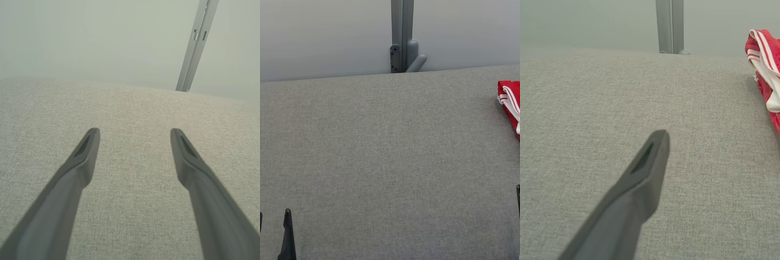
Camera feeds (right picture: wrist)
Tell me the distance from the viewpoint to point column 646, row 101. 31.7cm
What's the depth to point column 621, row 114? 30.2cm
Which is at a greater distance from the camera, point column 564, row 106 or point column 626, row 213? point column 564, row 106
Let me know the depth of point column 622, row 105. 31.4cm
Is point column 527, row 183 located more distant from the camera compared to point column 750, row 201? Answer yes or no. yes
